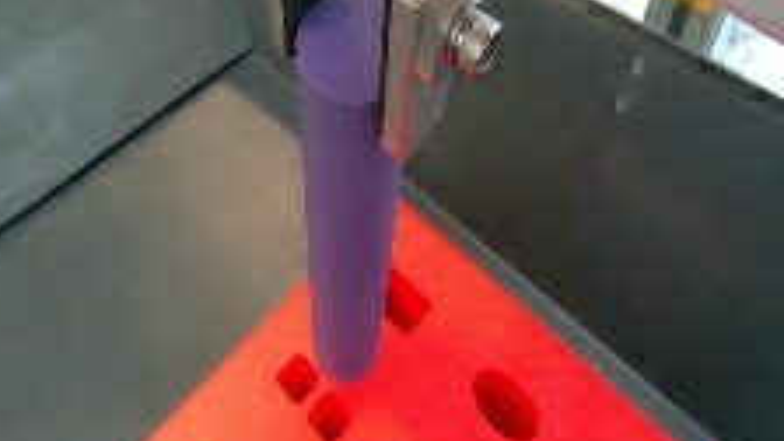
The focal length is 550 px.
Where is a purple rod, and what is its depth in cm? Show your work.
Pixel: (351, 187)
Opposite edges: (307, 186), (402, 180)
Apparent size = sqrt((402 - 307)**2 + (186 - 180)**2) = 95 px
Real size ~ 2.8 cm
Distance = focal length * real size / apparent size = 550 * 2.8 / 95 = 16.2 cm
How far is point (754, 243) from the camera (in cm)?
28.3
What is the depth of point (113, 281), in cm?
39.5
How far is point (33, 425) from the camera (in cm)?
33.7
